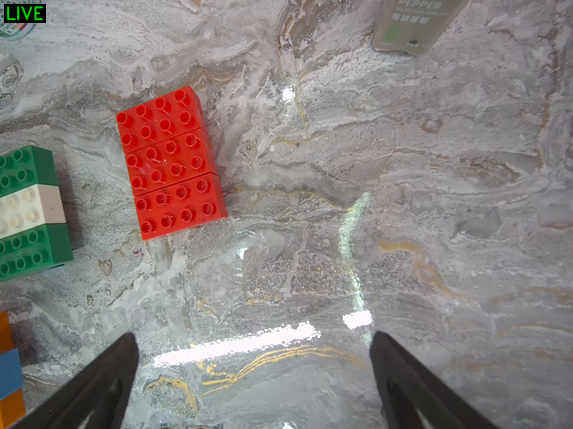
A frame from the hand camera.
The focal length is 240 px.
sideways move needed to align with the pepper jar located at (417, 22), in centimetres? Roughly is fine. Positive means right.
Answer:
+11
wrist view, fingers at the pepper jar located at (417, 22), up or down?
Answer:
up
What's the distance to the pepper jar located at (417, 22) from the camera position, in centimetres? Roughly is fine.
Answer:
16
